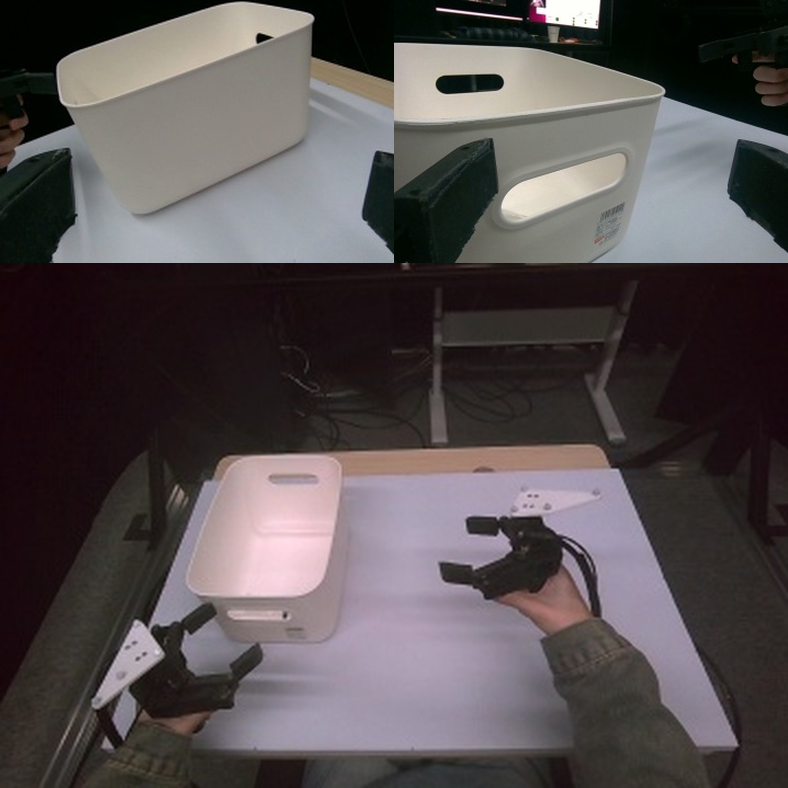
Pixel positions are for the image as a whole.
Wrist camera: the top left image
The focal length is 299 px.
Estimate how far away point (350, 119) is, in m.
0.384
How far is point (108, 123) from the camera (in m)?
0.246
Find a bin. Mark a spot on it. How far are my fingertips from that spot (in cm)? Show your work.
Where the fingertips would meet: at (211, 152), depth ≈ 11.2 cm
Bin: at (200, 115), depth ≈ 27.6 cm
Forward = object depth − fingertip depth = 27.6 − 11.2 = 16.4 cm
Right of the fingertips ≈ 0.2 cm
Down from the fingertips ≈ -2.5 cm
Total distance = √(forward² + right² + down²) = √(16.4² + 0.2² + (-2.5)²) = 16.6 cm
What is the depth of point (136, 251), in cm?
29.2
